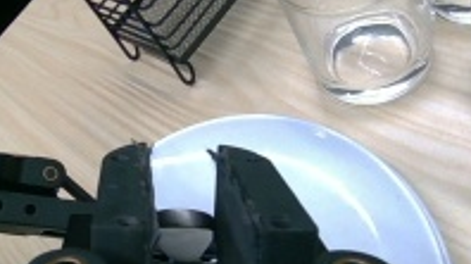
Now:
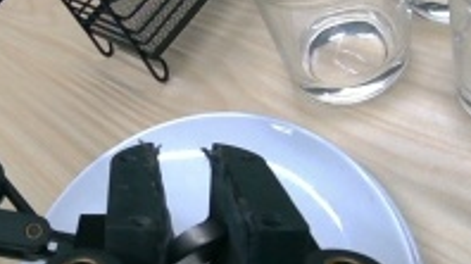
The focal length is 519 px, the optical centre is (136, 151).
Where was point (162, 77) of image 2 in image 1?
[189, 80]
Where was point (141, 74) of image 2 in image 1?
[168, 78]
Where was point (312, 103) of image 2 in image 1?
[336, 103]
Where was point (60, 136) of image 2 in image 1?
[90, 138]
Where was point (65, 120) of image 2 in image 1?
[94, 122]
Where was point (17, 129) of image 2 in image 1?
[48, 132]
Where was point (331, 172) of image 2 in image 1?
[358, 171]
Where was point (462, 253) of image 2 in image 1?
out of view
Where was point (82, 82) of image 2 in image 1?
[109, 85]
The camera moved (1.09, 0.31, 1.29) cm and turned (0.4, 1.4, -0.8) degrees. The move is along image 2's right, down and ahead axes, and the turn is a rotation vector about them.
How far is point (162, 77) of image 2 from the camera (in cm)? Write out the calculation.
Match in image 1: (189, 80)
Lens distortion: small
Without the rotation = (189, 80) rotated by (-0.4, -1.4, 0.8) degrees = (177, 84)
Parallax in x = 177 - 162 = 15 px
Pixels from centre = 177 - 136 = 41 px
Depth = (focal length · move right - pixels from centre · move ahead) / parallax = (519 · 1.09 - 41 · 1.29) / 15 = (565.71 - 52.89) / 15 = 512.82 / 15 = 34.2 cm
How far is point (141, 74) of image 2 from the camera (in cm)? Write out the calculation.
Match in image 1: (168, 78)
Lens distortion: small
Without the rotation = (168, 78) rotated by (-0.4, -1.4, 0.8) degrees = (156, 82)
Parallax in x = 156 - 141 = 15 px
Pixels from centre = 156 - 136 = 20 px
Depth = (focal length · move right - pixels from centre · move ahead) / parallax = (519 · 1.09 - 20 · 1.29) / 15 = (565.71 - 25.8) / 15 = 539.91 / 15 = 36.0 cm
